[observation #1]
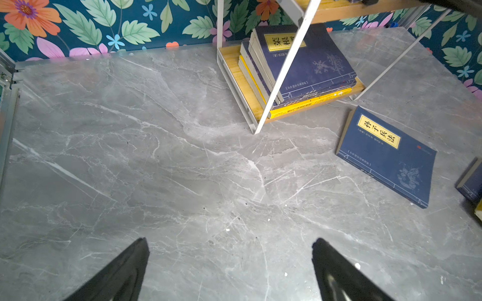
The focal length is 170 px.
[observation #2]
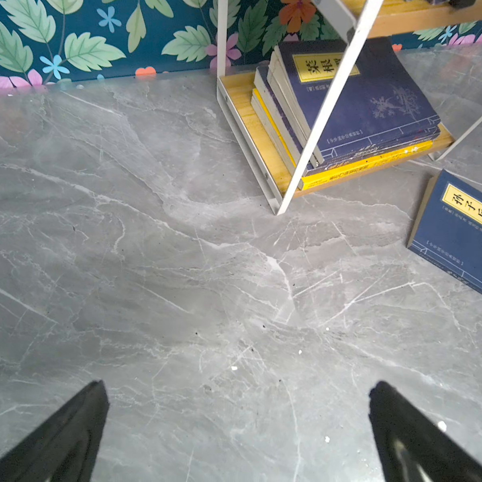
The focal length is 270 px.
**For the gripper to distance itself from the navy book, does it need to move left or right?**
left

